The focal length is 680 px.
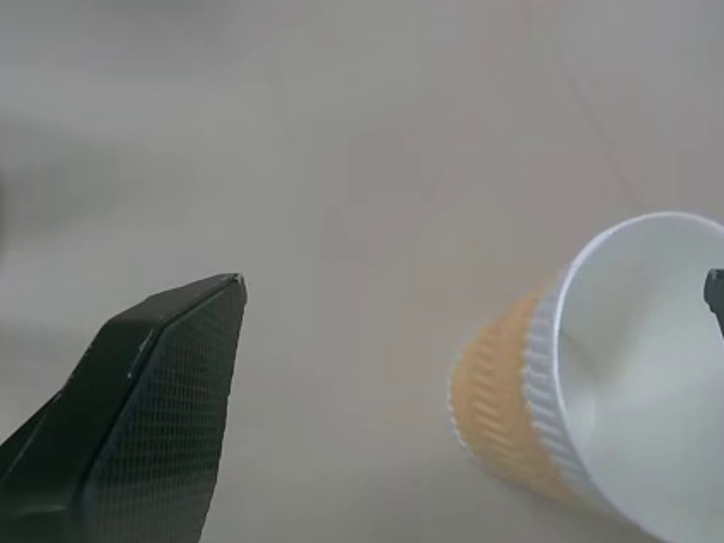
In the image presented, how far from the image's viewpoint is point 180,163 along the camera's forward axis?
212 mm

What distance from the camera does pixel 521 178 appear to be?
0.25m

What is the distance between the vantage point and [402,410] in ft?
0.70

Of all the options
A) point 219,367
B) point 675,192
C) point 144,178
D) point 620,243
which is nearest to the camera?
point 219,367

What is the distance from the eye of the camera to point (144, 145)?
21.0cm

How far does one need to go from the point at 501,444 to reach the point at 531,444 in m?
0.02

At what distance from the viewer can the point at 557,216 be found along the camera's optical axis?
0.25m

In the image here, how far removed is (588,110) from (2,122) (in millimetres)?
206

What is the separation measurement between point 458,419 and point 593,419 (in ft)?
0.15

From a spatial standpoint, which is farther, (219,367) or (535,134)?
(535,134)

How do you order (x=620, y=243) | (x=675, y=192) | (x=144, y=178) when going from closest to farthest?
(x=620, y=243) < (x=144, y=178) < (x=675, y=192)

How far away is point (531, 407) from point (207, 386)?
0.09 m

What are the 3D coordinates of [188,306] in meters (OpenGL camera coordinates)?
(-0.021, -0.004, -0.083)

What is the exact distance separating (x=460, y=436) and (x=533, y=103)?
13.0 centimetres

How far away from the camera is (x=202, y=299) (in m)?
0.09

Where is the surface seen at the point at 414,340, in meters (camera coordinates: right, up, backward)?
(0.017, -0.022, -0.220)

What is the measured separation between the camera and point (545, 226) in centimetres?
24.5

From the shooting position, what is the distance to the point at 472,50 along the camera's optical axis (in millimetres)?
254

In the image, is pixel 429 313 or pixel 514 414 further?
pixel 429 313

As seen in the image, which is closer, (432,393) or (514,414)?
(514,414)

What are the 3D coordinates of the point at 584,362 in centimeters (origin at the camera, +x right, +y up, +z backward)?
(7.5, -3.1, -22.2)

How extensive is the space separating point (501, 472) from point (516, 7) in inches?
7.07

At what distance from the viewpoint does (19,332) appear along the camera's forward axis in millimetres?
190
